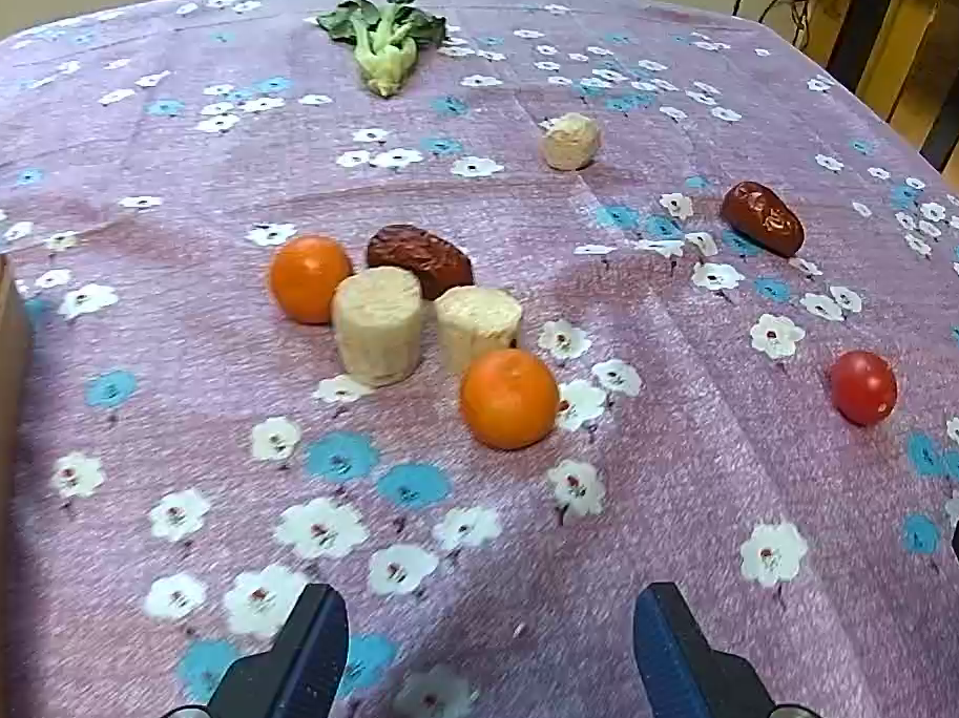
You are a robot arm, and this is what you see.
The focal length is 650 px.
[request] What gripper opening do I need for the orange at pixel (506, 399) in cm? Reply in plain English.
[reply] The orange at pixel (506, 399) is approximately 3.2 cm in width.
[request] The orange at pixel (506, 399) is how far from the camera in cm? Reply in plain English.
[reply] The depth of the orange at pixel (506, 399) is 21.0 cm.
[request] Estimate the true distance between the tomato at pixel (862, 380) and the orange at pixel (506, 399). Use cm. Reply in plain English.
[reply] Between the tomato at pixel (862, 380) and the orange at pixel (506, 399), the distance is 15.2 cm.
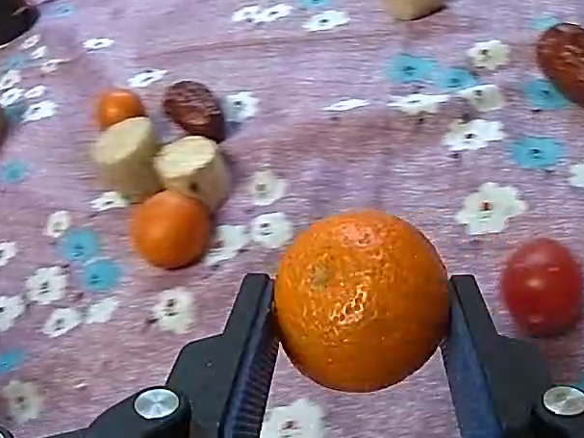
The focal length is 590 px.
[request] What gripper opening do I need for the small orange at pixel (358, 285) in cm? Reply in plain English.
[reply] The small orange at pixel (358, 285) is approximately 3.2 cm in width.
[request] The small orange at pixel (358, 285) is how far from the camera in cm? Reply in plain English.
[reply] The depth of the small orange at pixel (358, 285) is 10.3 cm.
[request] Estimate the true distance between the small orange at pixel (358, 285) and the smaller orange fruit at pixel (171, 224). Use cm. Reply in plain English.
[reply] Between the small orange at pixel (358, 285) and the smaller orange fruit at pixel (171, 224), the distance is 15.7 cm.
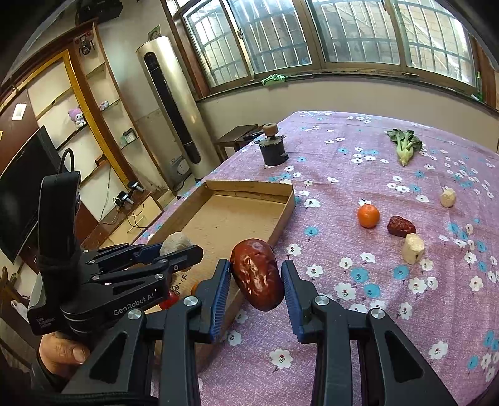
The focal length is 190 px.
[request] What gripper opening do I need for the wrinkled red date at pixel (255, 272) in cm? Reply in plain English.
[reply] The wrinkled red date at pixel (255, 272) is approximately 2.7 cm in width.
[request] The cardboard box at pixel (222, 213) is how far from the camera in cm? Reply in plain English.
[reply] The depth of the cardboard box at pixel (222, 213) is 36.2 cm.
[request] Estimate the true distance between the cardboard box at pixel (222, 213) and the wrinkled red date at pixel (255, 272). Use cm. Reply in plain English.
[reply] Between the cardboard box at pixel (222, 213) and the wrinkled red date at pixel (255, 272), the distance is 26.5 cm.
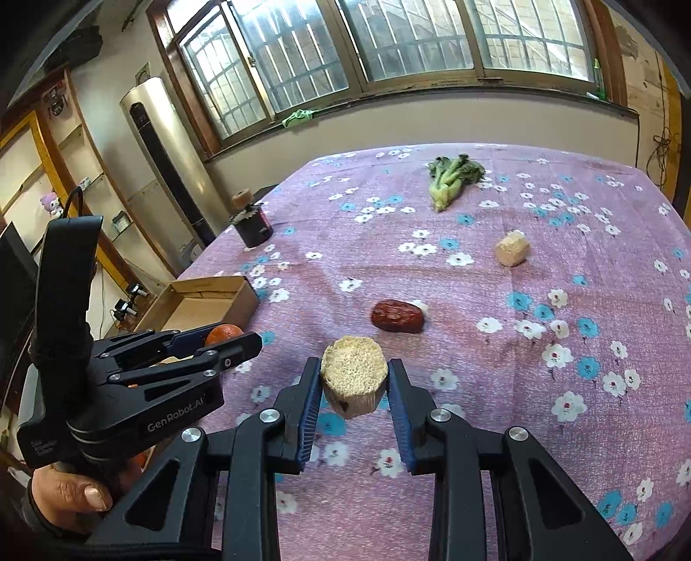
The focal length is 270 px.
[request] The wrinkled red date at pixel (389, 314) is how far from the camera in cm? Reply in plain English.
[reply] The depth of the wrinkled red date at pixel (389, 314) is 21.2 cm.
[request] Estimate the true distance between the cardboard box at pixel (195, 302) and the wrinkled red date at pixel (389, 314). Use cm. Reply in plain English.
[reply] Between the cardboard box at pixel (195, 302) and the wrinkled red date at pixel (389, 314), the distance is 31.4 cm.
